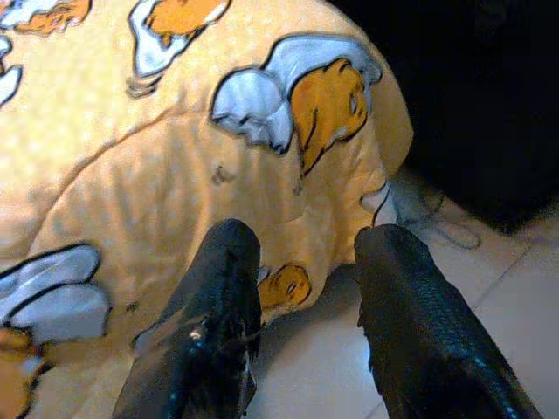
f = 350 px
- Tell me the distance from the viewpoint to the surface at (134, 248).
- 39.7 centimeters
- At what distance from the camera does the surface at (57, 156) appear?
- 35.5 centimeters
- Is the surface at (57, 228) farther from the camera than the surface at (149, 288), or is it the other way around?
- the surface at (149, 288)
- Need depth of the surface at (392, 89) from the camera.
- 56.1 centimeters
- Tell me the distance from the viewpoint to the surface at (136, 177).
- 37.8 centimeters
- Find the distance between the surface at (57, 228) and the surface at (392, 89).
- 50.0 centimeters
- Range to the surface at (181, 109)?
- 39.3 centimeters
